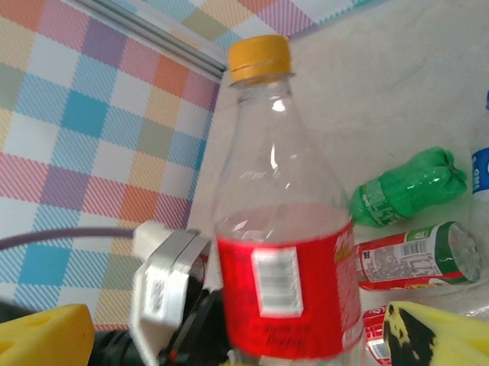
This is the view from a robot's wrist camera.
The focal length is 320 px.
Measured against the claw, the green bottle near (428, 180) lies right.
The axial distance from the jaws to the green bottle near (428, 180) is 25 cm.
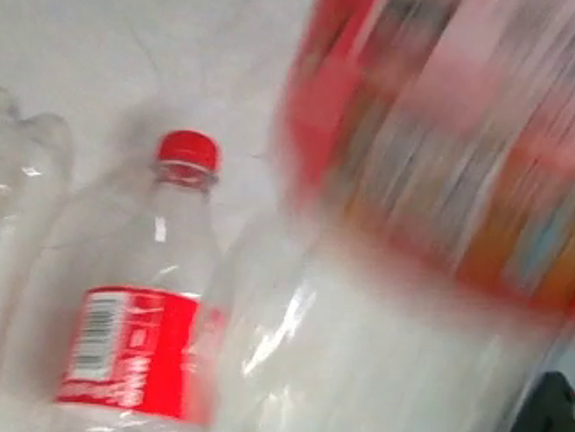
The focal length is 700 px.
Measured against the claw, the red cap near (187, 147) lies left.
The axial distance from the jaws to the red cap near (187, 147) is 22 cm.
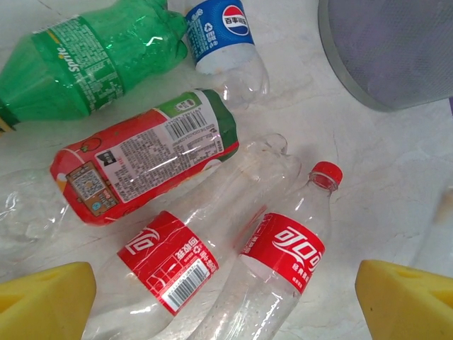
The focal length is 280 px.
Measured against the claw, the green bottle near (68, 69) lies left.
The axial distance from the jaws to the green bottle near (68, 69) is 11 cm.
